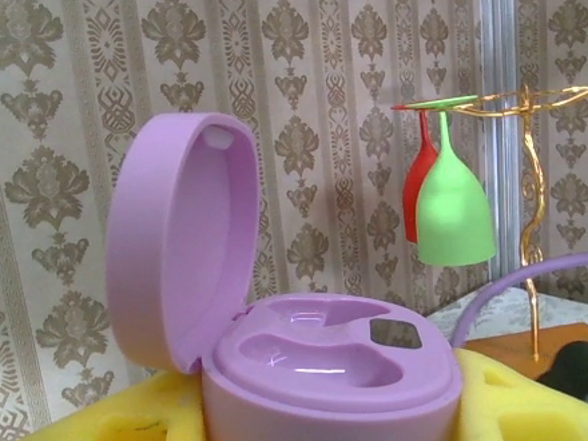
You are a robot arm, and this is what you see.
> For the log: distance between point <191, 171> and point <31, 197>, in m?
~0.436 m
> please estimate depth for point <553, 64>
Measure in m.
~0.793 m
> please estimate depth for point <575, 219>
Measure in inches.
~32.4 in
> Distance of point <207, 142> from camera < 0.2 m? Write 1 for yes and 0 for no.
1
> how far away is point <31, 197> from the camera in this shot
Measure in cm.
~46.8 cm
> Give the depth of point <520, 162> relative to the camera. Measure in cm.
~87.6 cm
